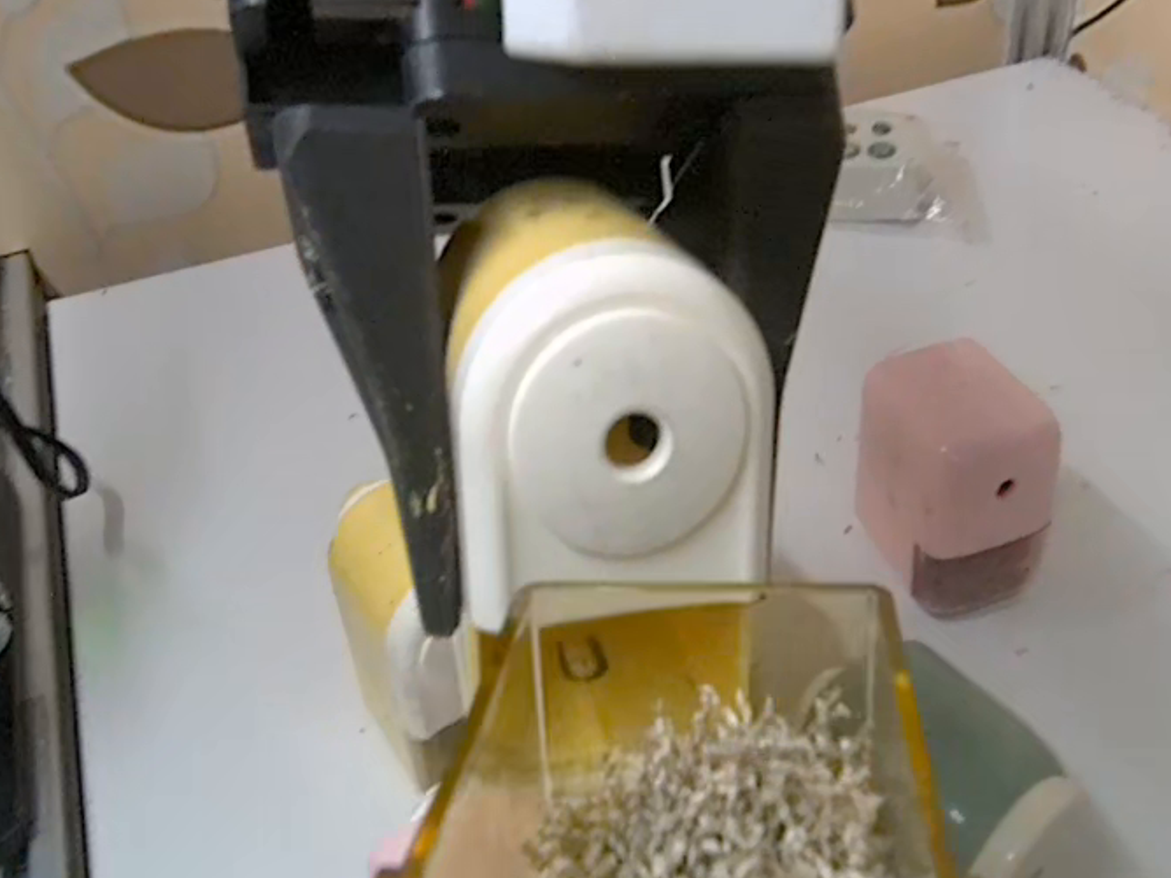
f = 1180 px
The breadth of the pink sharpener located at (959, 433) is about 7.4 cm.
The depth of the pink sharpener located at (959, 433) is 42.4 cm.
